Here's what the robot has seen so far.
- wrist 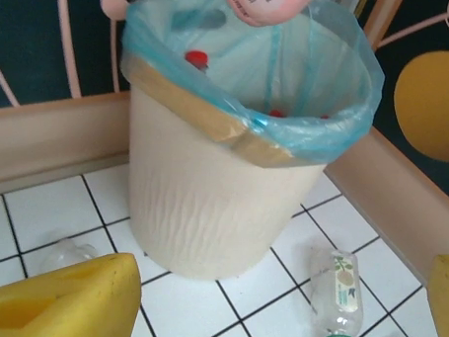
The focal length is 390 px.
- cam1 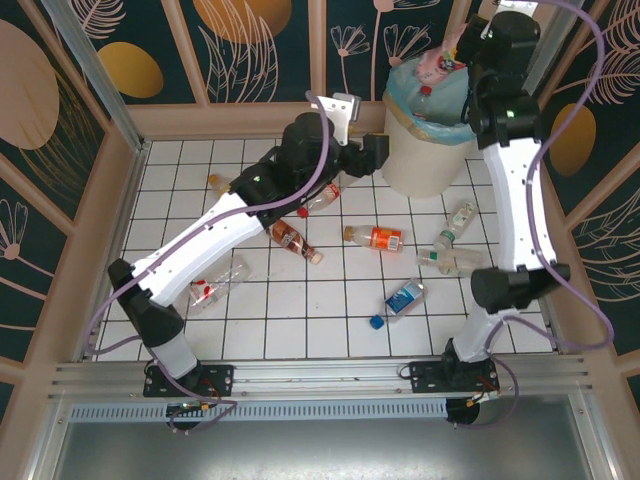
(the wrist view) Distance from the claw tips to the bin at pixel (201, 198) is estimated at 318 mm.
